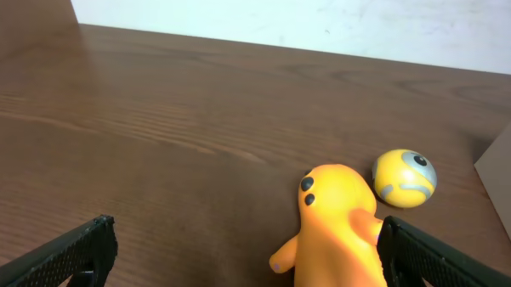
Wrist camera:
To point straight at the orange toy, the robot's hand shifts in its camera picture down.
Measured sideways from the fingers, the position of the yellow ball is 149 millimetres to the right.
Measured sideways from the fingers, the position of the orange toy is 61 millimetres to the right.
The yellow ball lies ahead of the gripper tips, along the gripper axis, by 143 millimetres.
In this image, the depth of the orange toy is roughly 188 millimetres.
